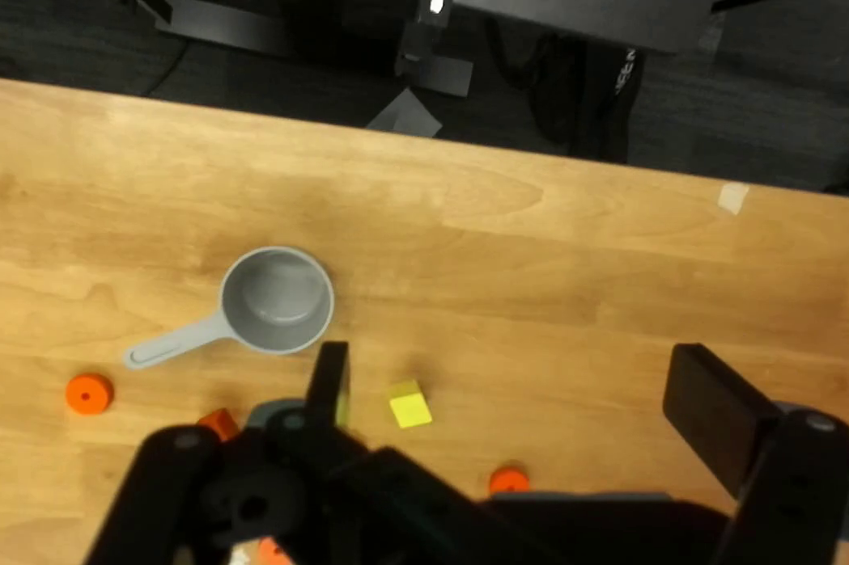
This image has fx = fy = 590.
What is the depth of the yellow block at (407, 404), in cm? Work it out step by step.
Actual size ~ 4.0 cm
Edges: (399, 382), (416, 426)
Size in the image = sqrt((416 - 399)**2 + (426 - 382)**2) = 47 px
Depth = focal length * actual size / size in the image = 590 * 4.0 / 47 = 50.2 cm
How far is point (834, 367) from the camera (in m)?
0.574
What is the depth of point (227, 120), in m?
0.475
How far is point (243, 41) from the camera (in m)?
1.076
